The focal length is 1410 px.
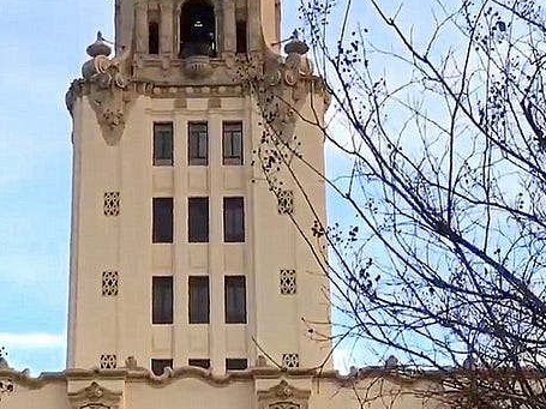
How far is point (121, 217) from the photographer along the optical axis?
112ft

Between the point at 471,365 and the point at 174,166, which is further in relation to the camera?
the point at 174,166

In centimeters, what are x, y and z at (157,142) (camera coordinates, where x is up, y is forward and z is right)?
(158, 3543, -291)

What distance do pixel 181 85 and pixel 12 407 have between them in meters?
10.3

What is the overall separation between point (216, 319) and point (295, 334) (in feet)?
6.48

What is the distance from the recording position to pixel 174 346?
1294 inches

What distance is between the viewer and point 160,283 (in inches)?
1330

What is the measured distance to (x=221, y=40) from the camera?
122 feet

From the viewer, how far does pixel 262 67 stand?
12881 millimetres

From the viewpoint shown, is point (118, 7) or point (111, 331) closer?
point (111, 331)

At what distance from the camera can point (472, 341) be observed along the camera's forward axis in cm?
924

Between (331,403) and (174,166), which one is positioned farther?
(174,166)

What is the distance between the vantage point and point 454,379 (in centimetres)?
953

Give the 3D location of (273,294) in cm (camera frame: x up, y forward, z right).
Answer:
(-213, 3329, 0)

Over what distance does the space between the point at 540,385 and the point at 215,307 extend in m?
23.4

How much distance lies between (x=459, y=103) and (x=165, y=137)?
26814 mm

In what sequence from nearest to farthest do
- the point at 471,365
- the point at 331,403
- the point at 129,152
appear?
the point at 471,365, the point at 331,403, the point at 129,152

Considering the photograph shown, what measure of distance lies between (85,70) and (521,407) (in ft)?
89.8

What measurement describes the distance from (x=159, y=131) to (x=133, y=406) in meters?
8.55

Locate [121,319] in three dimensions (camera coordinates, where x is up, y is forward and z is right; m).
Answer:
(-2.70, 32.82, -3.55)

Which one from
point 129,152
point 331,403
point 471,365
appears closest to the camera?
point 471,365

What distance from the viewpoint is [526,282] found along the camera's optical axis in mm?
9009

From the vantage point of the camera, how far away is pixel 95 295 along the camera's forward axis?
3307 centimetres
